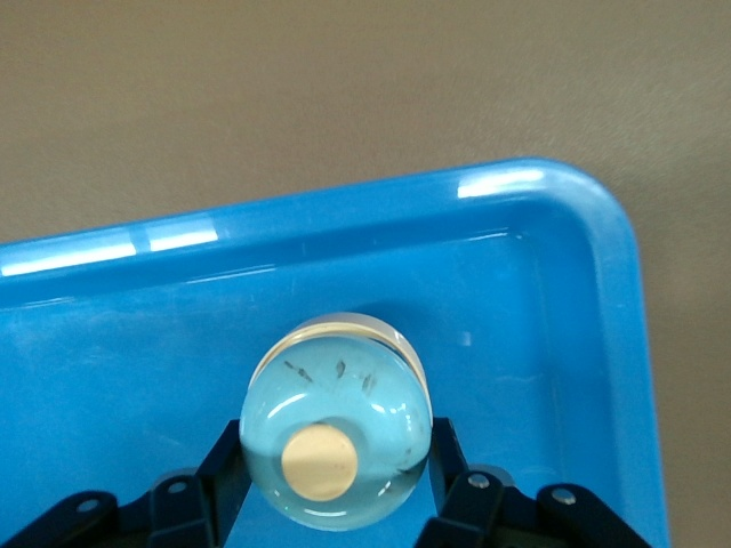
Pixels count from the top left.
1. what is distance of the pale blue bell to the camera
A rough figure will do.
12 cm
2. In this picture, how far from the camera is point <88, 395>? A rough figure will do.
19 cm
